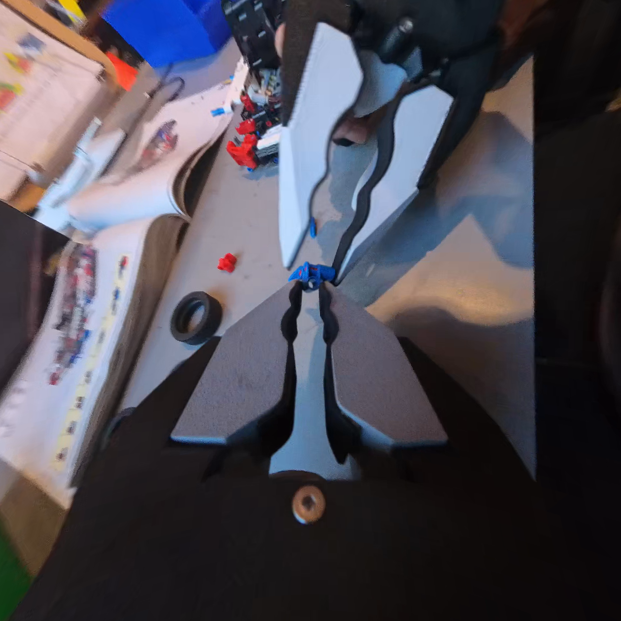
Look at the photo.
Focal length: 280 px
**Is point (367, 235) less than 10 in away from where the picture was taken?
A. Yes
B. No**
A

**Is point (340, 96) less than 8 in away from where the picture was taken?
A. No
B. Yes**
B

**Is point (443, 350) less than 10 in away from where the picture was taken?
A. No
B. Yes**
B

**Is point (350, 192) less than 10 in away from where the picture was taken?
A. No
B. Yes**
B

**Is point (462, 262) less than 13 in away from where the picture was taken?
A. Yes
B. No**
A

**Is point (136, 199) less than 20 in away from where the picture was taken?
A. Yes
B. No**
A

